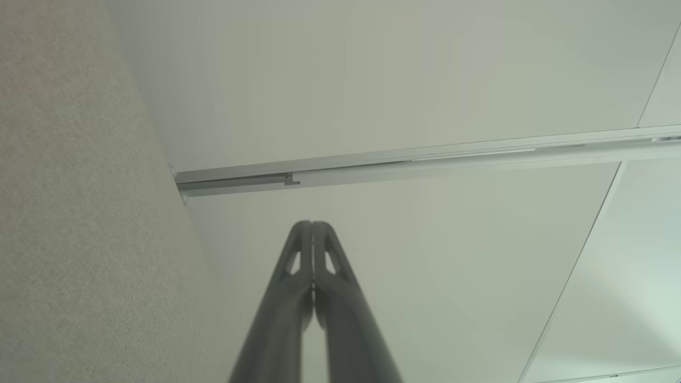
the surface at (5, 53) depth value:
17 centimeters
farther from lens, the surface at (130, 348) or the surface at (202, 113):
The surface at (202, 113)
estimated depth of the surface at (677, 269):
86 centimeters
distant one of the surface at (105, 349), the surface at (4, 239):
The surface at (105, 349)
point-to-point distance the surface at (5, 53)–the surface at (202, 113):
36 centimeters
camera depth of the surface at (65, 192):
20 centimeters
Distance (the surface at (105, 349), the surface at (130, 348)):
3 centimeters
